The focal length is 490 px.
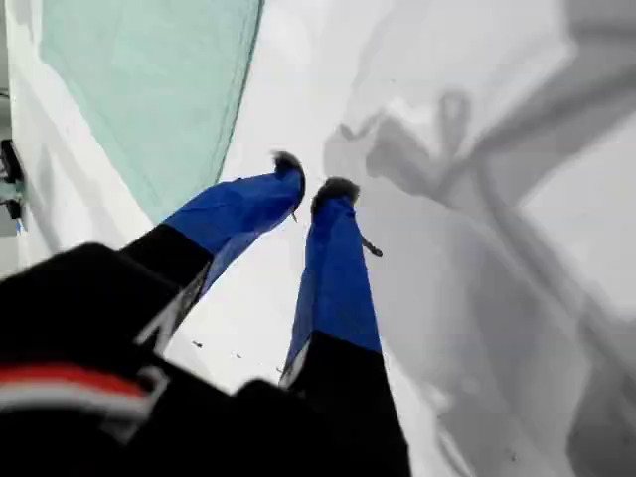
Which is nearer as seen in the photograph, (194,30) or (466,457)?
(466,457)

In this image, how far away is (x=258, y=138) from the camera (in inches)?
9.74

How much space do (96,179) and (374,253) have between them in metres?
0.314

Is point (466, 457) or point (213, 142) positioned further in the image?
point (213, 142)

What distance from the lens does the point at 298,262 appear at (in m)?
0.243

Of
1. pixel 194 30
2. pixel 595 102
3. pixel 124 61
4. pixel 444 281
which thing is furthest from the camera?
pixel 124 61

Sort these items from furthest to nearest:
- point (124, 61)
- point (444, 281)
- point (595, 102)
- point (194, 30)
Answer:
1. point (124, 61)
2. point (194, 30)
3. point (444, 281)
4. point (595, 102)

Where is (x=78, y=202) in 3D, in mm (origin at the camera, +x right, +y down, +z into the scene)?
(-232, -36, 480)

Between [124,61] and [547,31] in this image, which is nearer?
[547,31]

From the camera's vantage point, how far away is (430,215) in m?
0.182

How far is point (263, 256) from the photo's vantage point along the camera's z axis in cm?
26.3

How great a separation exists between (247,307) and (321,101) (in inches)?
5.20

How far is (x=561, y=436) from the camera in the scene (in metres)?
0.163

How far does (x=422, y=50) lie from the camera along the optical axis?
171 mm

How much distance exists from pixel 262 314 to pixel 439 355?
0.116 m

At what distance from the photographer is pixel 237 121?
0.258 meters

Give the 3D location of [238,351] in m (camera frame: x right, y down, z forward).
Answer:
(-0.047, 0.070, 0.305)

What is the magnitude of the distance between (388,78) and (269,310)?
0.468ft

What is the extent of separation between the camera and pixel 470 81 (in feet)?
0.527

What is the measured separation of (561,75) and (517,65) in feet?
0.045

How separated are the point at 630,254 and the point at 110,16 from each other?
0.345 meters

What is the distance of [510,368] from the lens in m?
0.171

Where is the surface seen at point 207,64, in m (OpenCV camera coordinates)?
(-0.058, -0.095, 0.266)
